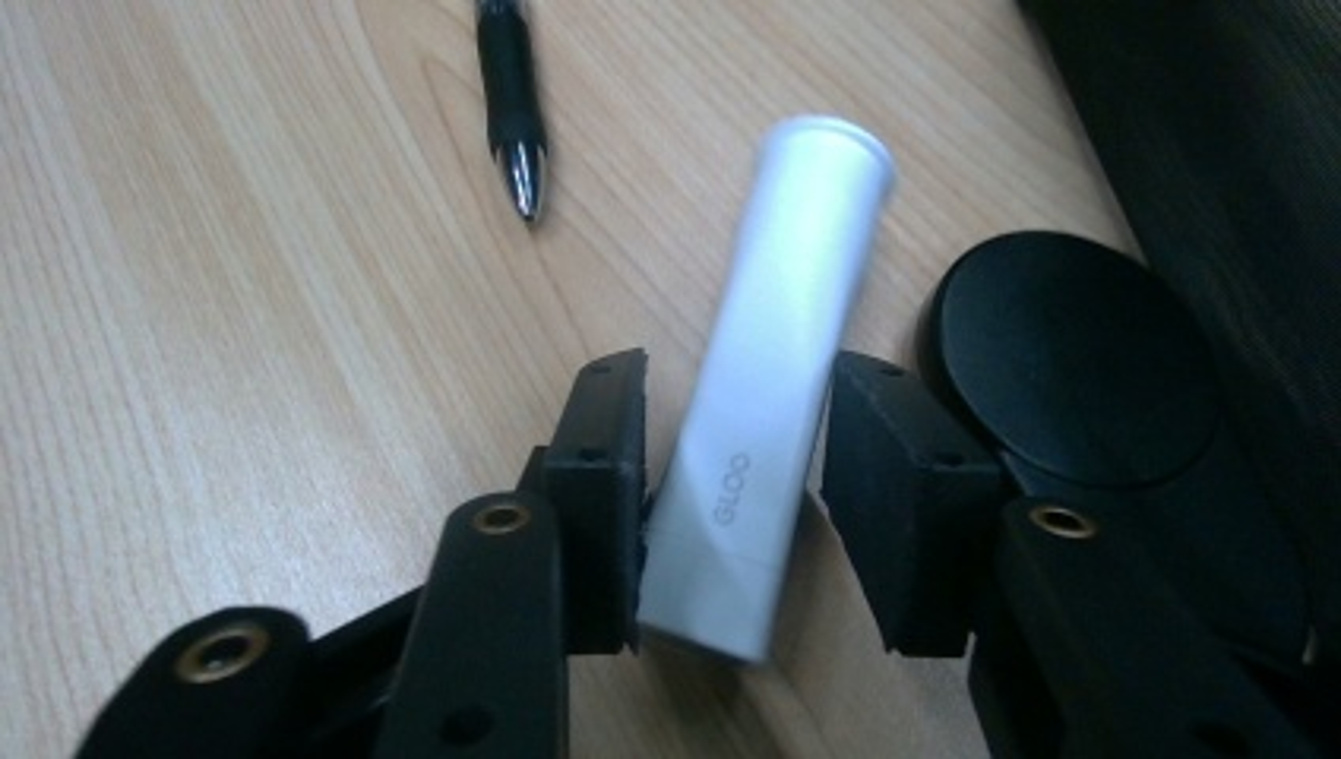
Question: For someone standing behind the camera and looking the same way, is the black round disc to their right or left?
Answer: right

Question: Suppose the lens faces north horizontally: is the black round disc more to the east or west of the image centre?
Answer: east

